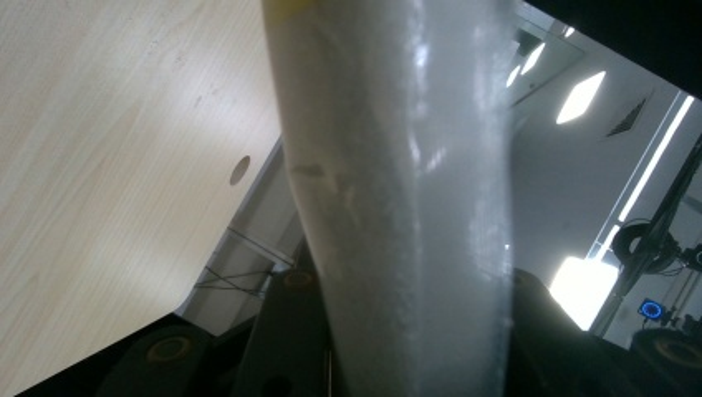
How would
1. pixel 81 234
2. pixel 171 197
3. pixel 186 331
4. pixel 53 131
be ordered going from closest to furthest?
pixel 186 331 < pixel 53 131 < pixel 81 234 < pixel 171 197

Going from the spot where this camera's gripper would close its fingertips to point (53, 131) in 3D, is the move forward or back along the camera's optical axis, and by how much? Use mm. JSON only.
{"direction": "forward", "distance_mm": 91}

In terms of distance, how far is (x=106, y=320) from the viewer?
14.05 inches

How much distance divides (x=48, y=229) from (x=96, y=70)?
111 millimetres

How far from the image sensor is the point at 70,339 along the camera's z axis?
1.040 feet

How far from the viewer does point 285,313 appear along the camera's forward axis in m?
0.07

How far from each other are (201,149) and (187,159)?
0.71 inches

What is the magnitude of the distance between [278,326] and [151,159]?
277 mm

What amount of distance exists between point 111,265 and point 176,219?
76 millimetres

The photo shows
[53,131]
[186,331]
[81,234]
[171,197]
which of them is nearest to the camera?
[186,331]

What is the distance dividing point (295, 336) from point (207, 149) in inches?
13.19

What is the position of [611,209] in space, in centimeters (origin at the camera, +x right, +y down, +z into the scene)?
(150.2, 6.4, 205.4)

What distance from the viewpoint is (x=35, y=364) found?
0.29 meters

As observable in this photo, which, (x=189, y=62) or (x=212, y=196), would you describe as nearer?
(x=189, y=62)

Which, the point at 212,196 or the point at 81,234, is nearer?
the point at 81,234

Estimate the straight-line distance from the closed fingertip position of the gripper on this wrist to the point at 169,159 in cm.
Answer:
26.3

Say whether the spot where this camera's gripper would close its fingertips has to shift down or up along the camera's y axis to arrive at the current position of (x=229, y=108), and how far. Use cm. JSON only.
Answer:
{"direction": "up", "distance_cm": 9.5}

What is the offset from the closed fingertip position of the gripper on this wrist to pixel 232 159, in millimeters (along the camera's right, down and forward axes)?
(-147, -52, 310)

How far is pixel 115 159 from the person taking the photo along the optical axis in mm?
255

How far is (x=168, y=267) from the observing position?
41.7 cm

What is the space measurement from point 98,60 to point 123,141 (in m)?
0.06

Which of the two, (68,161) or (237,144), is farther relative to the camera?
(237,144)

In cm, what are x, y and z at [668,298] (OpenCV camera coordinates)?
(120.6, 38.2, 135.7)

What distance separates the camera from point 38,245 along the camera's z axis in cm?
23.5

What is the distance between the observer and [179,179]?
0.34 meters

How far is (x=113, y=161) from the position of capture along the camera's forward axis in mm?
254

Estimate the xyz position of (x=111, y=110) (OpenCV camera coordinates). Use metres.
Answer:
(-0.154, -0.057, 0.231)
